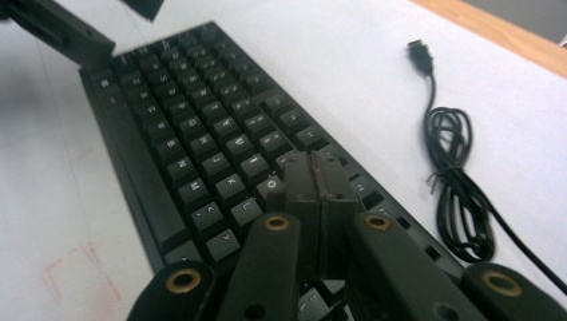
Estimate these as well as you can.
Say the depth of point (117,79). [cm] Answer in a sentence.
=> That's 23.0 cm.
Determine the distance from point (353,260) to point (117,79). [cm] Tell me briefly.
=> Just about 23.4 cm.
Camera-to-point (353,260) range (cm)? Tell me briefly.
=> 7.4 cm or so.
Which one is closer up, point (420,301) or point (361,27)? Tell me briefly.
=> point (420,301)
